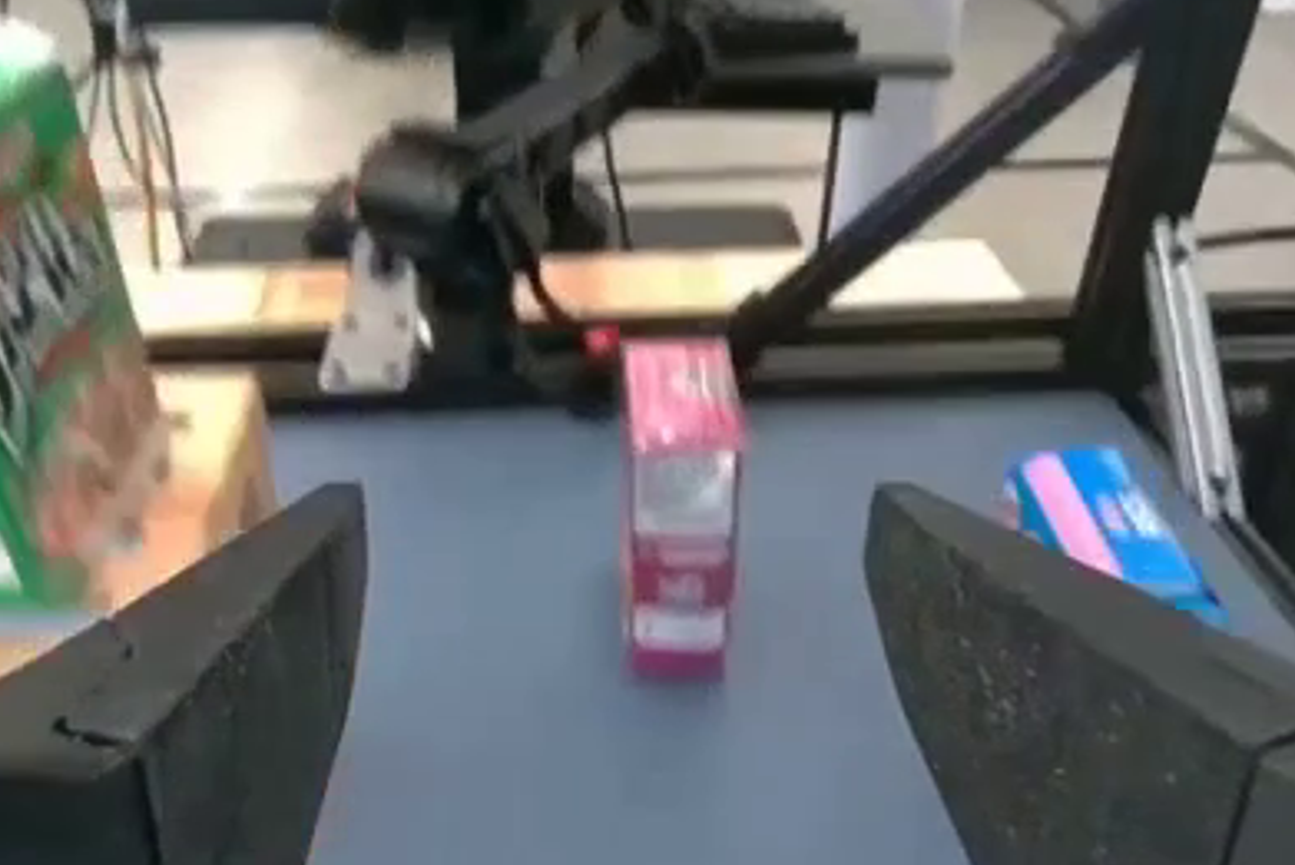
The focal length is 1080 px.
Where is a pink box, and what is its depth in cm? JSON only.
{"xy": [687, 429], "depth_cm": 38.6}
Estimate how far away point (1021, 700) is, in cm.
7.9
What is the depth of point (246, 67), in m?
3.408
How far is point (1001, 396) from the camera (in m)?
0.597
